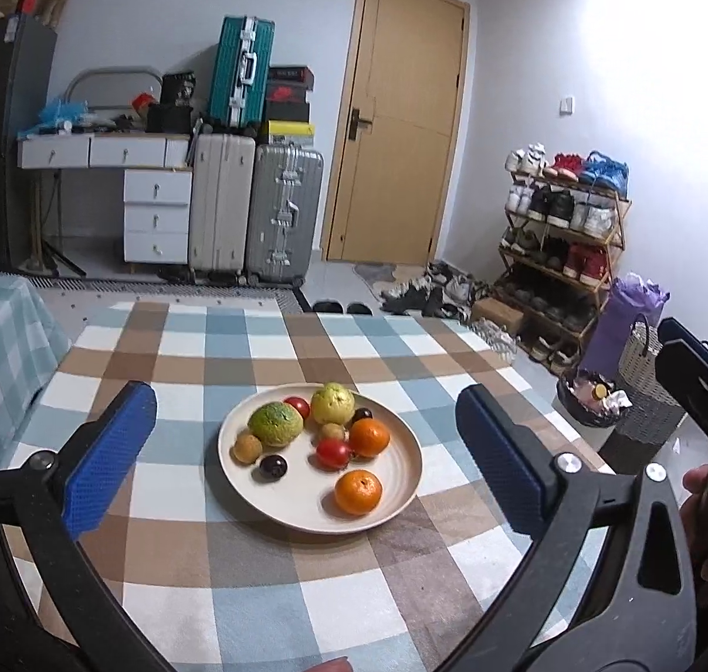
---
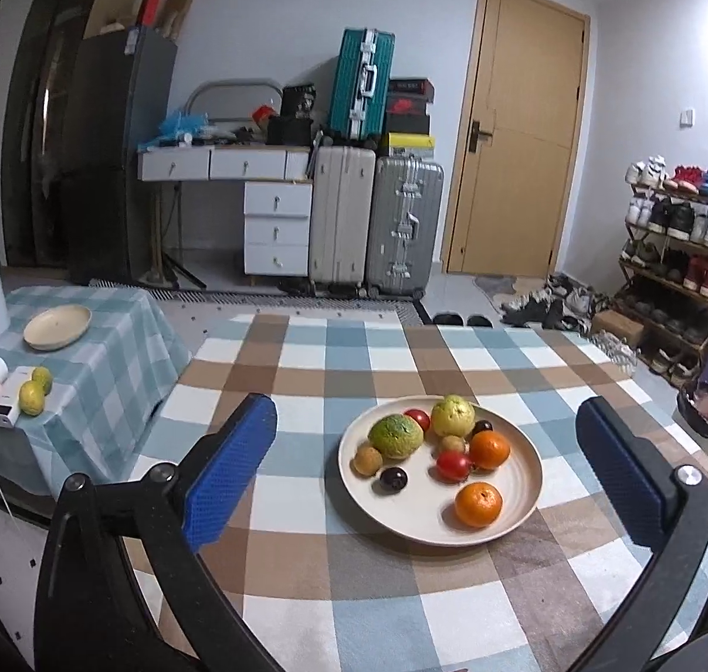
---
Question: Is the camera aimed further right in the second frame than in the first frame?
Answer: no

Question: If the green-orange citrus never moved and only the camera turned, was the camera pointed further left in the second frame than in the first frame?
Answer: yes

